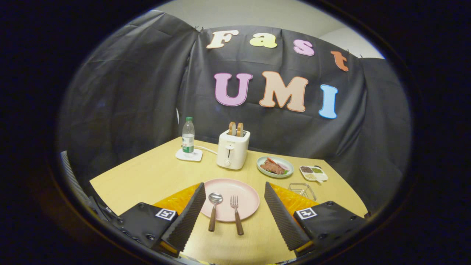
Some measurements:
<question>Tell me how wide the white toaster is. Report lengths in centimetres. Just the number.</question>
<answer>12.7</answer>
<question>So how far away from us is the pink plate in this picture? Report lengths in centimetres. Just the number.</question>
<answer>40.5</answer>
